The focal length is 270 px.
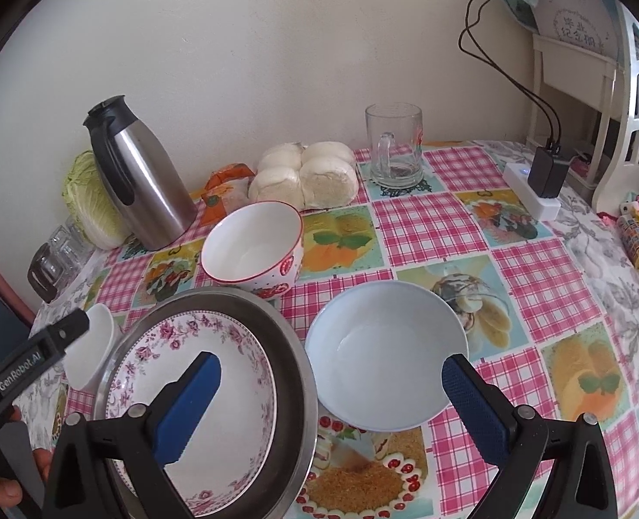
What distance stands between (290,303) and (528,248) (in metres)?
0.295

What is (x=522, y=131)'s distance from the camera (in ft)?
1.489

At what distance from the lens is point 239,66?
37.9 centimetres

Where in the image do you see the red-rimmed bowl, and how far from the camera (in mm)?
(252,248), 327 mm

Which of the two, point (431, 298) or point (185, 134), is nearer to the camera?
point (431, 298)

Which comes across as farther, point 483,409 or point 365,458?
point 365,458

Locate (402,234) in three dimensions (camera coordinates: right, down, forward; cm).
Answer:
(9.9, -3.0, 30.7)

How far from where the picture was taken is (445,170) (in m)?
0.397

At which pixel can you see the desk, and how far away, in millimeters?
[432, 226], 305 millimeters

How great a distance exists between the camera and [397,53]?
373 millimetres

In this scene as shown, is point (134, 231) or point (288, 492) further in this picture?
point (134, 231)

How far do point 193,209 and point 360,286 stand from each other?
374 millimetres

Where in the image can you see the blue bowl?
(387, 354)

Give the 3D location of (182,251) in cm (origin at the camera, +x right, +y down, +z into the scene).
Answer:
(-21.9, -1.6, 38.6)

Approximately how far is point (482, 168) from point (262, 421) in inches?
18.92

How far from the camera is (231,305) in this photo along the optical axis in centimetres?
22.2

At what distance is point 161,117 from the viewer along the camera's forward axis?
1.376 ft

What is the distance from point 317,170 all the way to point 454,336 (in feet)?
0.819

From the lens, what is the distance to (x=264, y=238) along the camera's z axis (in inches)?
12.71

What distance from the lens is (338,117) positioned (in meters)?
0.472
